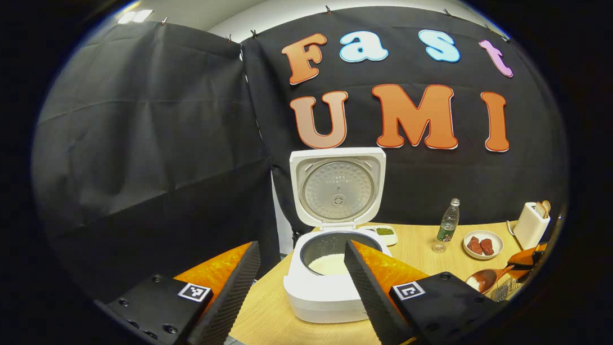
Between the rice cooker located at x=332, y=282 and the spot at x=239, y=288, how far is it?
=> 25.0 cm.
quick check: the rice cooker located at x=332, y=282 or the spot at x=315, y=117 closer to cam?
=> The rice cooker located at x=332, y=282.
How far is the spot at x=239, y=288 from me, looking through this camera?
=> 8.7 cm.
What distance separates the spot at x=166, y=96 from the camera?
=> 51.8 cm.
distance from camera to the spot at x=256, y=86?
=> 101.6 cm.
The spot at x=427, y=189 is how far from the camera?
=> 65.9 cm.
